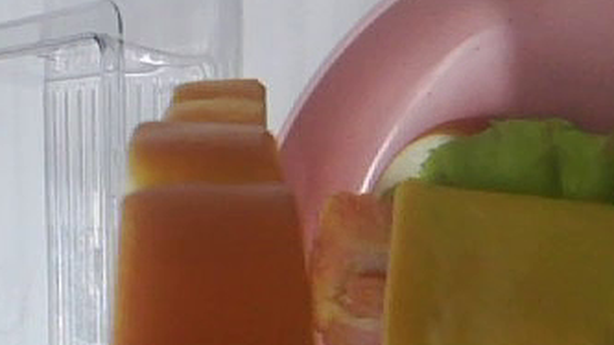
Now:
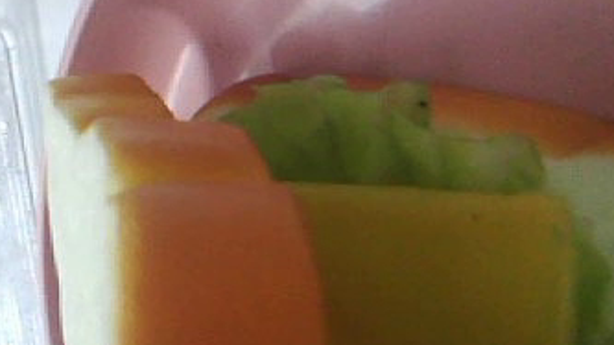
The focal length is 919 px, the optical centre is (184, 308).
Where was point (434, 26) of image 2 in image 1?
out of view
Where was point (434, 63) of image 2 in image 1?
out of view
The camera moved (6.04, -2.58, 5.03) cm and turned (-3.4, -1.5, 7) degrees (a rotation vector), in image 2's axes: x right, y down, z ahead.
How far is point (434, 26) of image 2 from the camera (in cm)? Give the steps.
Same point in image 1: out of view, so can't triangulate
Depth by eye ~ 16.0 cm
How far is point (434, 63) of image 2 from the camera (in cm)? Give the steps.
Same point in image 1: out of view, so can't triangulate
Depth by eye ~ 16.2 cm
